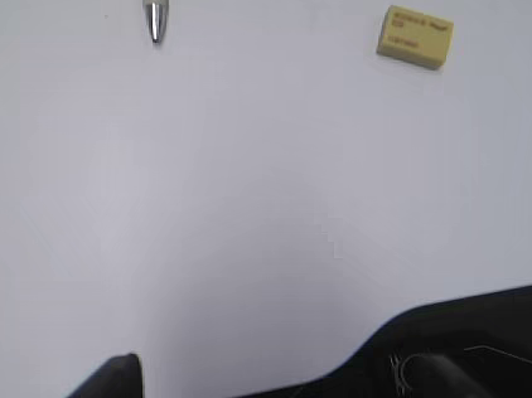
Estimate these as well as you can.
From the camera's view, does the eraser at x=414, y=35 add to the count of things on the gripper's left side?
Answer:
no
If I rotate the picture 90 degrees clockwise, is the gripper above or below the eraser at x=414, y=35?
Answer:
above
